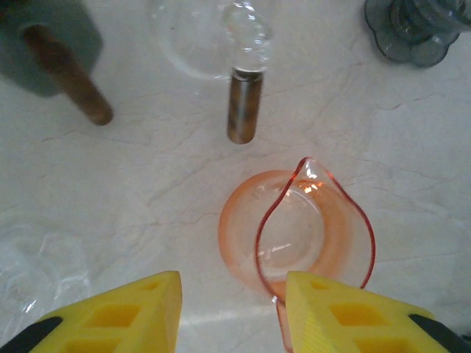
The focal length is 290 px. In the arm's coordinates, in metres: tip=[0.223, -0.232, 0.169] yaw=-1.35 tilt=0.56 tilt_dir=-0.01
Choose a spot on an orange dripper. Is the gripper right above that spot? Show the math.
Orange dripper: at (243, 235)
Where the gripper would land: (206, 235)
Offset right in the image ≈ 0.032 m
Offset up in the image ≈ 0.000 m
Image right, in the arm's axes = (cos(yaw), sin(yaw)) = (cos(-1.35), sin(-1.35)) = (0.219, -0.976)
Image up, in the arm's axes = (-sin(yaw), cos(yaw)) = (0.976, 0.219)
Move = offset right × image right + offset up × image up = 0.032 × (0.219, -0.976) + 0.000 × (0.976, 0.219) = (0.007, -0.031) m
Goal = tip + move = (0.223, -0.232) + (0.007, -0.031) = (0.230, -0.263) m
Length of the move = √(0.007² + (-0.031)²) = 0.032 m
Lined up (within 0.02 m)? 0.032 ≥ 0.02, so no
